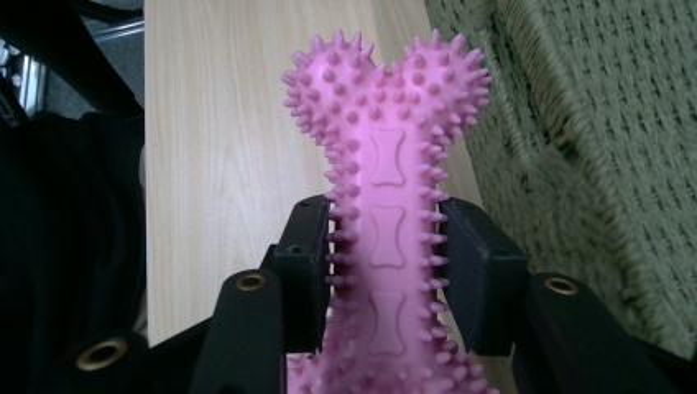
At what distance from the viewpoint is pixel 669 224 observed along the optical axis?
21.3 centimetres

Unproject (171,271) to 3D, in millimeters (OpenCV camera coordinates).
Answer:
(-125, 53, 253)

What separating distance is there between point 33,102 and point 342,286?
1.55 m

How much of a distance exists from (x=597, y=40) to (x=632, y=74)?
0.113 feet

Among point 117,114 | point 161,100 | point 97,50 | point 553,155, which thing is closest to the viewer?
point 553,155

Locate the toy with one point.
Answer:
[387,222]

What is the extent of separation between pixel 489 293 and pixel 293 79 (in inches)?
2.52

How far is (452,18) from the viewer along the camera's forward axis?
22.6 centimetres

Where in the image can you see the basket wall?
(592, 148)

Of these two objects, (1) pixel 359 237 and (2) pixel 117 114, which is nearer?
(1) pixel 359 237

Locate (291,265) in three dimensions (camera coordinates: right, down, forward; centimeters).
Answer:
(-1.1, 1.3, 6.8)

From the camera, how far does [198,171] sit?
0.27 m

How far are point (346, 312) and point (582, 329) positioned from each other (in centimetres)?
4.2

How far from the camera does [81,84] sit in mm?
483

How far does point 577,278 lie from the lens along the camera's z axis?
0.13 meters

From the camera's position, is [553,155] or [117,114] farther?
[117,114]

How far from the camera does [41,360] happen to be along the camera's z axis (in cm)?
28.5

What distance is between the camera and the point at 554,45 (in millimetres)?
128

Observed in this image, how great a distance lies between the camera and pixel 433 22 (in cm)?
27.1
